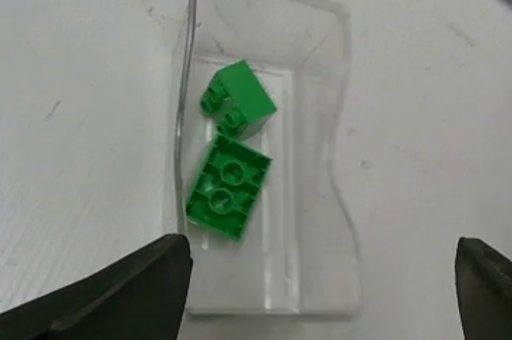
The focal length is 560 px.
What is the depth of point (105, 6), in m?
0.30
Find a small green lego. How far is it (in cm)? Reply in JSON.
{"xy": [238, 102], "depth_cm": 28.8}
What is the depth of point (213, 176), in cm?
27.6
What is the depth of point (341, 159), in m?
0.34
